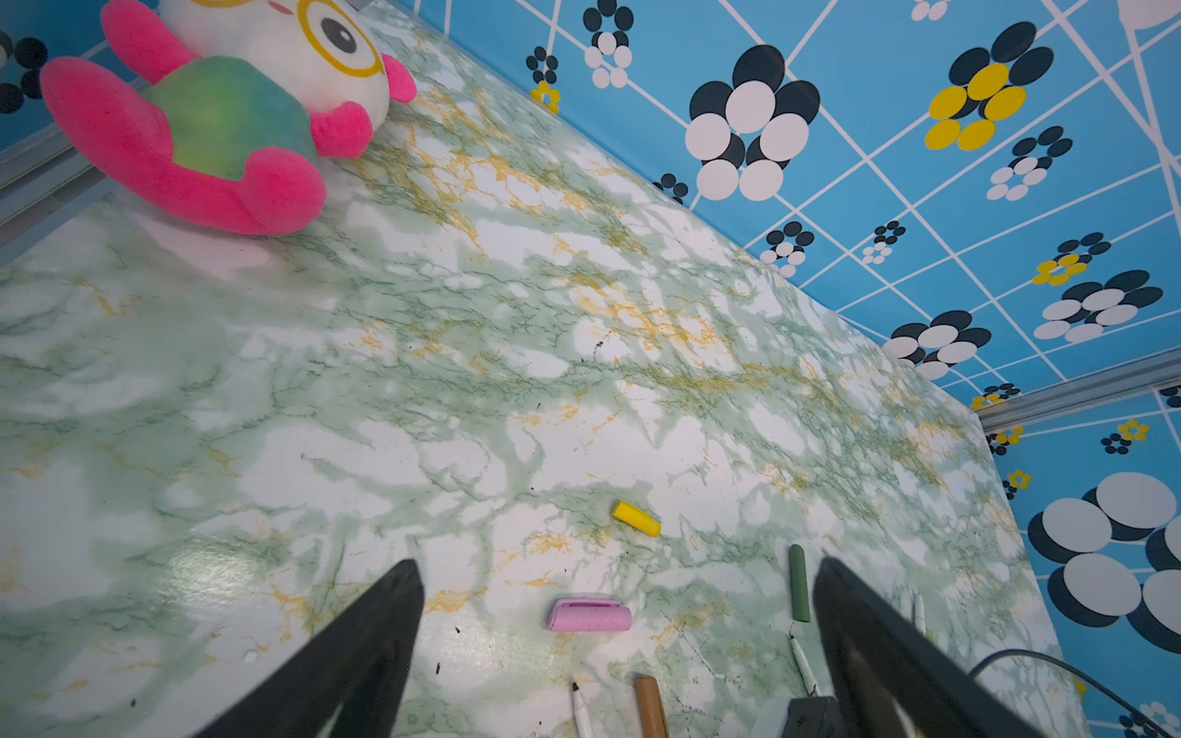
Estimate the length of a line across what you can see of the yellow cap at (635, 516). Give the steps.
Physical size ~ 4.3 cm
Edges: (614, 506), (661, 530)
Size in the image = sqrt((661 - 614)**2 + (530 - 506)**2) = 53 px
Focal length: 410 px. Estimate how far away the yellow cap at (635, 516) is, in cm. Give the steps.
Distance = focal length * physical size / size in the image = 410 * 4.3 / 53 = 33.3 cm
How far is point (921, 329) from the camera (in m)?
0.691
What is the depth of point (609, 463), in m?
0.335
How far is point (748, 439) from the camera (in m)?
0.431
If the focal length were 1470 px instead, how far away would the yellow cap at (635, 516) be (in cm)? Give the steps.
Distance = focal length * physical size / size in the image = 1470 * 4.3 / 53 = 119.3 cm
